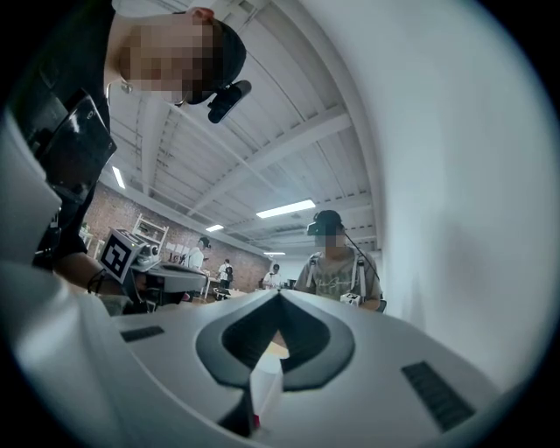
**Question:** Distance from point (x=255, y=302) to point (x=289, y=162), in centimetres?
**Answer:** 236.8 cm

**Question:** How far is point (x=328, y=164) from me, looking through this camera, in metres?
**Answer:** 2.063 m

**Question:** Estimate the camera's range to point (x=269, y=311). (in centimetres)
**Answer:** 8.7 cm

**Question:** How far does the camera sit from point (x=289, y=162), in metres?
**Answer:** 2.169 m

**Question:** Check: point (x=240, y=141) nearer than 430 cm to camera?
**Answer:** yes

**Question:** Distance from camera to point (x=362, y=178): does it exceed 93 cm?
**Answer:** yes

